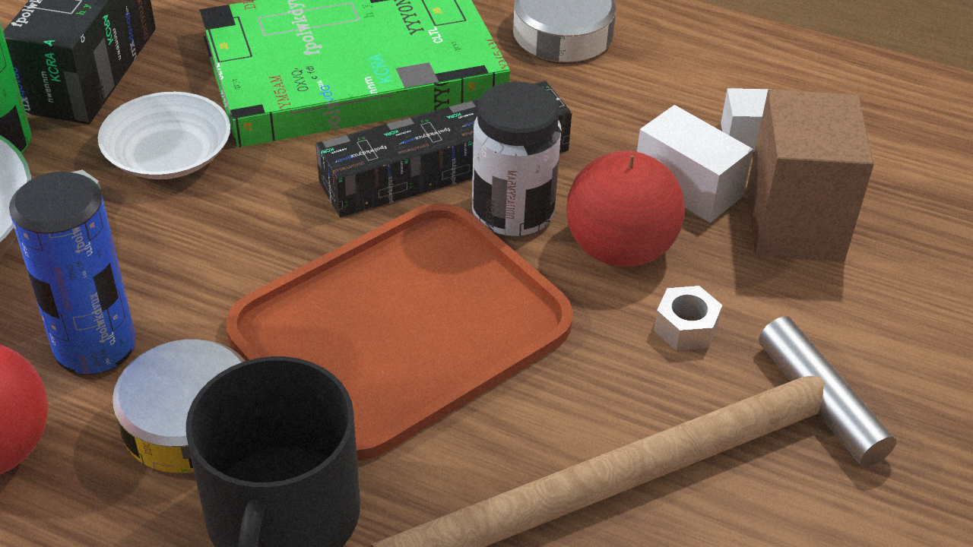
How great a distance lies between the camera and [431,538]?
0.758 m

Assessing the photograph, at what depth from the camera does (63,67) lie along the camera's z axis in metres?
1.011

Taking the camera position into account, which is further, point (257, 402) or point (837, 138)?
point (837, 138)

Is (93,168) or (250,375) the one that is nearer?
(250,375)

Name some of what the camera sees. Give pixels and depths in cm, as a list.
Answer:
- can [74,271]: 79.9 cm
- box [808,175]: 90.4 cm

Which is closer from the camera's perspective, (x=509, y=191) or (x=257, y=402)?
(x=257, y=402)

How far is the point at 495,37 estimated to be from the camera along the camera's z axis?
1.142 metres

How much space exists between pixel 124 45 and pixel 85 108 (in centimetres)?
7.6

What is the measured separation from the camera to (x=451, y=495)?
0.809m

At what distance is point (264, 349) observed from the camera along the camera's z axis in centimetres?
88.4

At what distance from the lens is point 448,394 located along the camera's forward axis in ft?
2.792

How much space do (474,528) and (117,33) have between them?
0.534 metres

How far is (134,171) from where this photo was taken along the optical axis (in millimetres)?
975

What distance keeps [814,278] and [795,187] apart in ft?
0.243

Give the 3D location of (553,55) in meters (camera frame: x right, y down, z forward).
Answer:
(0.055, -0.180, 1.109)

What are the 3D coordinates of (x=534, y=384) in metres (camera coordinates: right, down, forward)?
(0.031, 0.072, 0.872)

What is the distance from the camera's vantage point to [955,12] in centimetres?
249.6

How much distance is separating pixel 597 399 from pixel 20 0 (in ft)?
2.115
